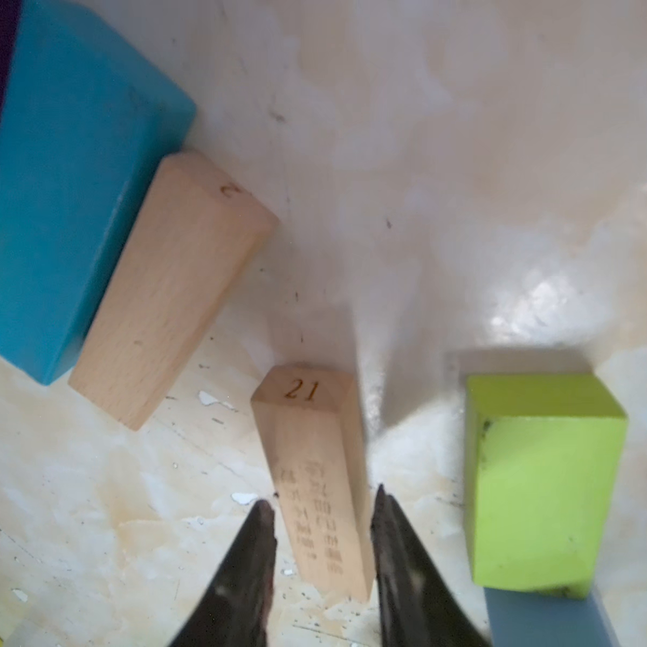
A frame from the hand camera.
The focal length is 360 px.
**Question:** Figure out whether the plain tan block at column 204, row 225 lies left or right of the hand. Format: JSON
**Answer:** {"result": "left"}

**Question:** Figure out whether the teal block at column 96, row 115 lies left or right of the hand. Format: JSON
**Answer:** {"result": "left"}

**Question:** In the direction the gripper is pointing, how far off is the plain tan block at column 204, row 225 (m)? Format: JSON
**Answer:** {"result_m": 0.016}

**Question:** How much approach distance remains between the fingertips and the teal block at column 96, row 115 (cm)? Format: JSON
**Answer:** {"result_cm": 1.9}

